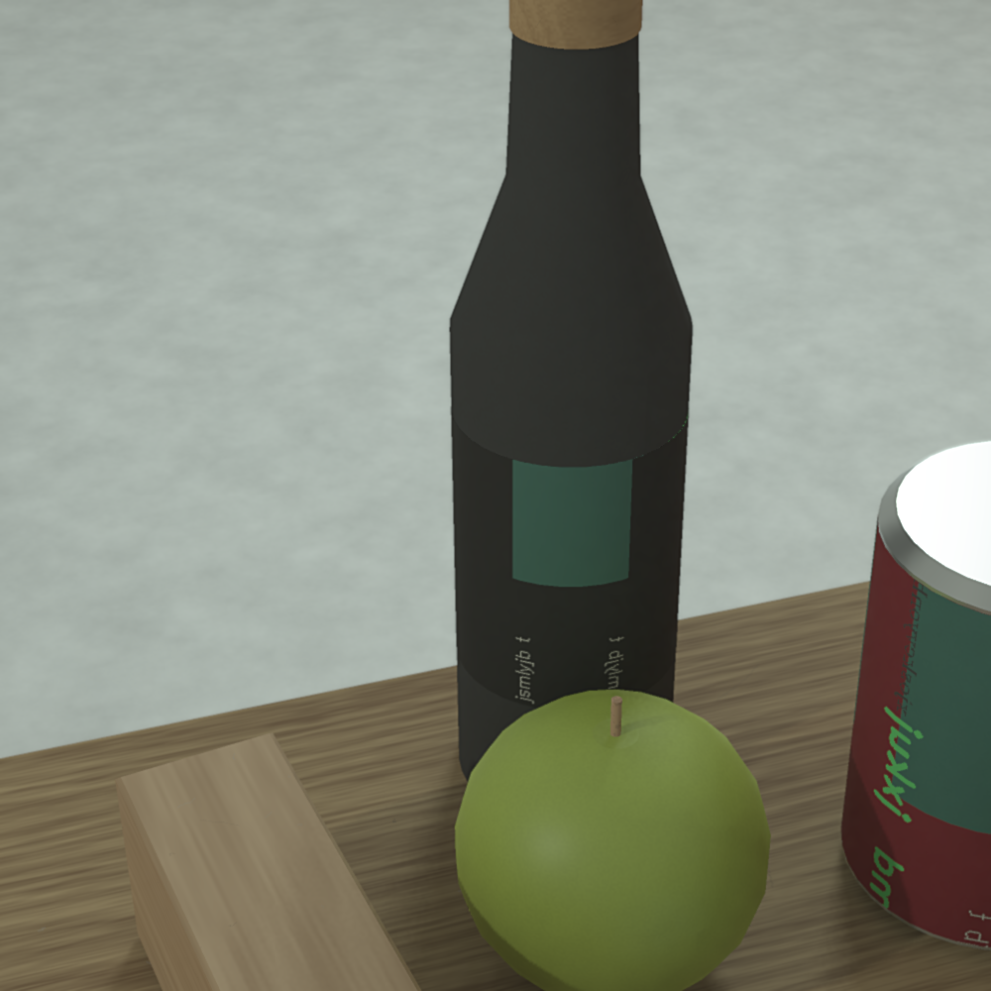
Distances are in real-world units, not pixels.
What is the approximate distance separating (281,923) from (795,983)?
0.136 metres

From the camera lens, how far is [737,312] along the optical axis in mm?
2293

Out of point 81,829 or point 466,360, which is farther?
point 81,829

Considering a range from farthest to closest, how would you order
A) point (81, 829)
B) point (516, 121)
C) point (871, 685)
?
point (81, 829)
point (871, 685)
point (516, 121)

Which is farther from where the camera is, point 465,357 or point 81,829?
point 81,829

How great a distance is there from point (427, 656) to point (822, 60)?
1503 mm

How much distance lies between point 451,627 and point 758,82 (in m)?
1.346

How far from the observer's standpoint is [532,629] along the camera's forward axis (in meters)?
0.511

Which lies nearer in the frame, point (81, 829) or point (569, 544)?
point (569, 544)

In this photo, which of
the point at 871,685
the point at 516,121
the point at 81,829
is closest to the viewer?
the point at 516,121

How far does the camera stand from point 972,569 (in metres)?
0.455

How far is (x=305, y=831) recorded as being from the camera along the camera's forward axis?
1.527 feet

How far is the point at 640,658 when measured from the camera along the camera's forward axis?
20.55 inches

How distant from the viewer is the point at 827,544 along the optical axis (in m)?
1.905

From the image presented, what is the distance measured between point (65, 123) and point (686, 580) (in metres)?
1.325

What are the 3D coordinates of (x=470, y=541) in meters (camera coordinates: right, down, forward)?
(-0.006, 0.012, 0.511)

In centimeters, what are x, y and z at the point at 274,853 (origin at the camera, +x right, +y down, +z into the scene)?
(-5.1, 8.2, 46.0)

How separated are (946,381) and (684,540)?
42.7 cm

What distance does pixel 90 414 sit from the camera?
6.937 feet

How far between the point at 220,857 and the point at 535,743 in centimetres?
7.7

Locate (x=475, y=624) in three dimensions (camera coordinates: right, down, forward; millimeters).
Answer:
(-5, 34, 524)

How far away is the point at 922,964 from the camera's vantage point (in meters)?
0.502

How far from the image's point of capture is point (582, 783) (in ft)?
1.504
